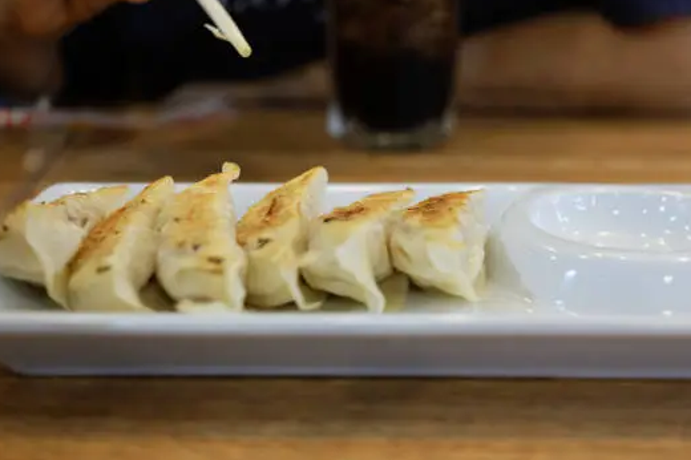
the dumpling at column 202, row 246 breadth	3 centimetres
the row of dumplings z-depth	49 centimetres
